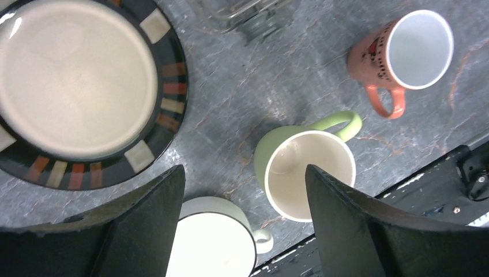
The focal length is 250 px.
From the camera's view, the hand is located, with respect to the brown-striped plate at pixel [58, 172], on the right.
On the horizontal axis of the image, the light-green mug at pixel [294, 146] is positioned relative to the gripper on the right.
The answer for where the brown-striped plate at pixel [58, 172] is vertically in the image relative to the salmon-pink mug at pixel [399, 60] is down.
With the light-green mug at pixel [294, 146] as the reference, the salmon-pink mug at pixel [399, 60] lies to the right in the picture.
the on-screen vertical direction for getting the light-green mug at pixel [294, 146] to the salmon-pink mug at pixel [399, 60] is up
